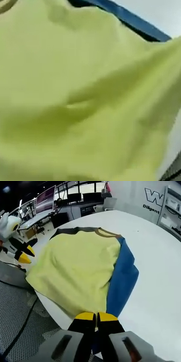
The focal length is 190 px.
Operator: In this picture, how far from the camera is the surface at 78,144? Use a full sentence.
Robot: From where the picture was taken, the surface at 78,144 is about 17.7 centimeters away.
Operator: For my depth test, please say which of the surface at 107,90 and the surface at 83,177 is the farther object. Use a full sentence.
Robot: Measured from the camera, the farther of the surface at 107,90 and the surface at 83,177 is the surface at 107,90.
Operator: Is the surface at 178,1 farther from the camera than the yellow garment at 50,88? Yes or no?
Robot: yes
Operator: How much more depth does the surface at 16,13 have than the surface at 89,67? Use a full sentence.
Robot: Relative to the surface at 89,67, the surface at 16,13 is further back by 4.6 centimeters.
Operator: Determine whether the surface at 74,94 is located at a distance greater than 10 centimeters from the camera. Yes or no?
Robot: yes
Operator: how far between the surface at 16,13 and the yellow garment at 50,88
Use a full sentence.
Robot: The vector from the surface at 16,13 to the yellow garment at 50,88 has a length of 17.5 centimeters.
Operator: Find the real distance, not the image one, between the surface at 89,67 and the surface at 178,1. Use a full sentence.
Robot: Going straight from the surface at 89,67 to the surface at 178,1 covers 45.8 centimeters.
